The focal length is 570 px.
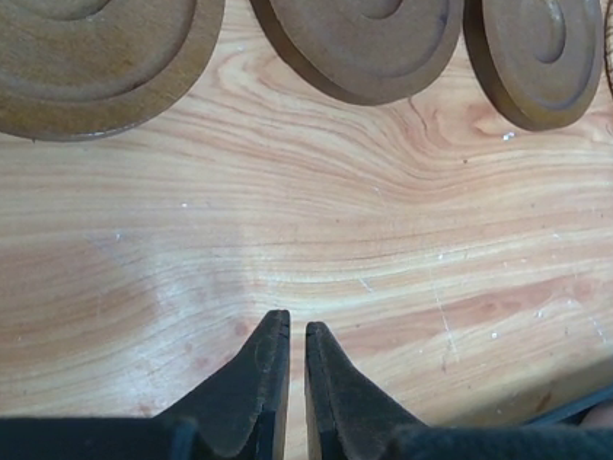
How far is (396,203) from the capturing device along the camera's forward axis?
252mm

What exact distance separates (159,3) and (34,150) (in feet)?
0.201

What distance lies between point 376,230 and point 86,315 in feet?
0.404

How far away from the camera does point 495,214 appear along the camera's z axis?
290 mm

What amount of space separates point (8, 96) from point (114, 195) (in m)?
0.042

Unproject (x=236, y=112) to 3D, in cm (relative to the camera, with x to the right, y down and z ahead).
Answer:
(-2.5, -4.2, 20.8)

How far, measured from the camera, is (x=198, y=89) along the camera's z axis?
200 mm

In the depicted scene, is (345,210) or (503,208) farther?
(503,208)

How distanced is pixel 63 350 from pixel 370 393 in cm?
11.7

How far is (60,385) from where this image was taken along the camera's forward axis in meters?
0.170

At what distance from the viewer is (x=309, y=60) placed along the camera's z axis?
0.706 feet

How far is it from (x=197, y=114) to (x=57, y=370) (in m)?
0.096

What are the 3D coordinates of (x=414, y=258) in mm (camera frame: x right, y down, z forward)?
(48, 13, 257)

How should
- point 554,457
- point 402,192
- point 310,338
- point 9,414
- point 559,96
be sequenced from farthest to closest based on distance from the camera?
point 559,96, point 402,192, point 9,414, point 310,338, point 554,457

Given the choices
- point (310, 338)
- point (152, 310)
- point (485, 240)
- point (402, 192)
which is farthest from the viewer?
point (485, 240)

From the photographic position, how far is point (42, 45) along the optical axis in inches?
6.44

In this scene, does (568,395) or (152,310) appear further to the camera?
(568,395)

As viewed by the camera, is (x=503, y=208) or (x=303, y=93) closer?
(x=303, y=93)

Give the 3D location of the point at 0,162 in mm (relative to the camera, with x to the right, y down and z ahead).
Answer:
(-89, -20, 164)

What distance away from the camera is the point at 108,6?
175 millimetres

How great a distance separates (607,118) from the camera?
35.4cm

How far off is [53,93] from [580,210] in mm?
290

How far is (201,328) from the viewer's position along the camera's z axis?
0.198 meters
